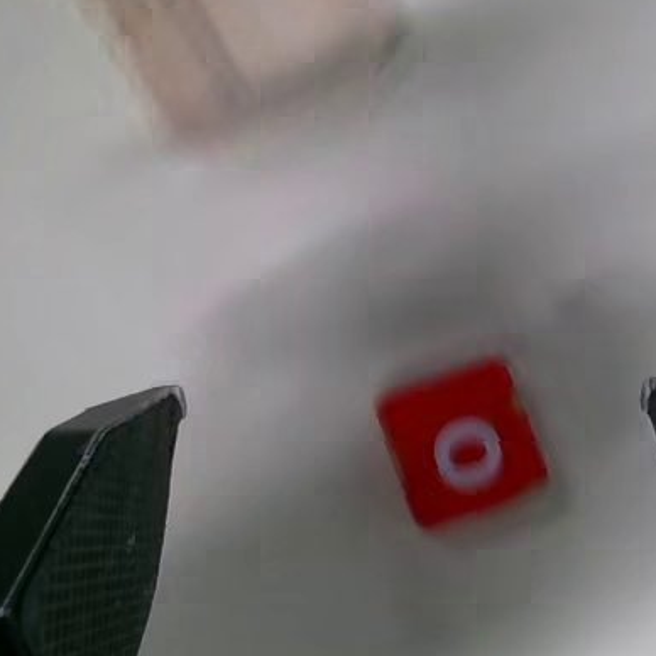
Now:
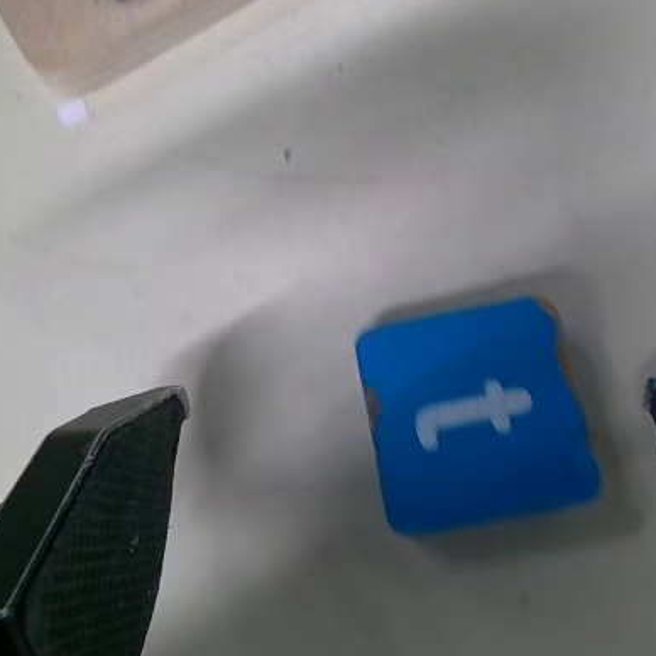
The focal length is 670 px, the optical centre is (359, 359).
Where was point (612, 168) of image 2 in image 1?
[588, 262]
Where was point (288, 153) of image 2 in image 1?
[356, 240]
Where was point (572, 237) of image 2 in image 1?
[559, 312]
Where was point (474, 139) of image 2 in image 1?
[491, 236]
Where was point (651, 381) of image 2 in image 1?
on the gripper
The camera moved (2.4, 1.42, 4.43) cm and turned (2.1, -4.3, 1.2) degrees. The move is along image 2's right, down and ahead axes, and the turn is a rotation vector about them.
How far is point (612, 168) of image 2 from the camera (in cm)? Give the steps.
Match in image 1: (588, 262)
Lens distortion: small
Without the rotation = (588, 262) rotated by (-2.1, 4.3, -1.2) degrees = (643, 279)
Shift in y = 279 - 168 = 111 px
Pixels from centre = 279 - 359 = -80 px
Depth = (focal length * move down - pixels from centre * move ahead) / shift = (670 * 1.42 - (-80) * 4.43) / 111 = (951.4 - (-354.4)) / 111 = 1305.8 / 111 = 11.8 cm
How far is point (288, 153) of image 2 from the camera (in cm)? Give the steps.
Match in image 1: (356, 240)
Lens distortion: small
Without the rotation = (356, 240) rotated by (-2.1, 4.3, -1.2) degrees = (404, 265)
Shift in x = 404 - 288 = 116 px
Pixels from centre = 404 - 359 = 45 px
Depth = (focal length * move right - pixels from centre * move ahead) / shift = (670 * 2.4 - 45 * 4.43) / 116 = (1608 - 199.35) / 116 = 1408.65 / 116 = 12.1 cm
